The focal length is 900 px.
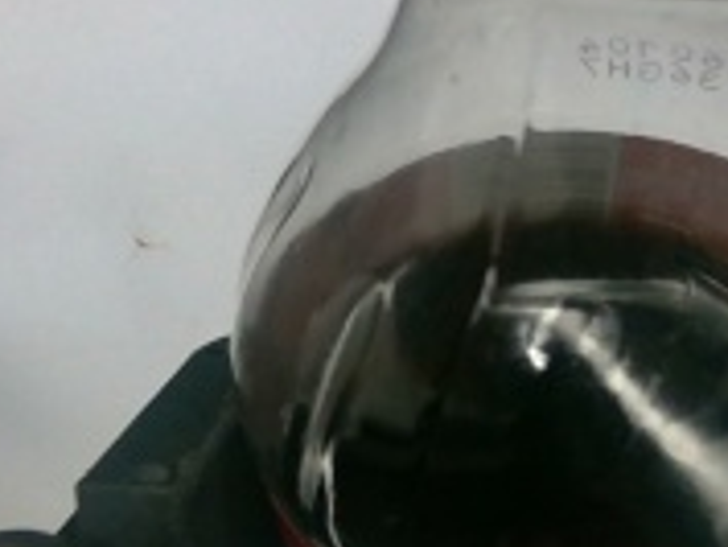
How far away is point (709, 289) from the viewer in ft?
0.208

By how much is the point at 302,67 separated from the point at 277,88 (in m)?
0.014

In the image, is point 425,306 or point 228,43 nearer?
point 425,306

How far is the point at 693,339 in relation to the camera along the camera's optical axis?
0.207 ft

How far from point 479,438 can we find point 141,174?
258 mm

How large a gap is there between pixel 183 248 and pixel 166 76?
90 mm

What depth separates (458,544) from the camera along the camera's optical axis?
0.066 metres

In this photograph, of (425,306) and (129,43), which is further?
(129,43)

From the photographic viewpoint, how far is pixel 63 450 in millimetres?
240

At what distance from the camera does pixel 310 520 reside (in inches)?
2.91

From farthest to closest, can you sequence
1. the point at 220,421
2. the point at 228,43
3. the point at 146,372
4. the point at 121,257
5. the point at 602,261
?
the point at 228,43
the point at 121,257
the point at 146,372
the point at 220,421
the point at 602,261

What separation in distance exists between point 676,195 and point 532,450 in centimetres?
2.1

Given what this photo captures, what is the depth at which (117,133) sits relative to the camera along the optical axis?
0.324 metres

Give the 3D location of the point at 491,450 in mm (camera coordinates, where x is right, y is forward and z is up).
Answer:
(9, 65, -13)

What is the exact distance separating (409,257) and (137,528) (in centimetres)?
3.1

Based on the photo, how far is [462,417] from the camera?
6.6 centimetres

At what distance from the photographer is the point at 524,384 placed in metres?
0.065

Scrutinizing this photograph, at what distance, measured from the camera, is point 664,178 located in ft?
0.207

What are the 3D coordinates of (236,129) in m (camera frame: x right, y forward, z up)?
(-0.042, 0.316, 0.048)

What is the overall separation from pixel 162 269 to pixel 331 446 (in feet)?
0.699

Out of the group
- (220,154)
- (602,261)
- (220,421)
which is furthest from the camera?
(220,154)

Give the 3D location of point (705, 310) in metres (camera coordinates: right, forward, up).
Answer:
(0.025, 0.063, -0.003)

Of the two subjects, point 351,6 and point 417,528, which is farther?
point 351,6
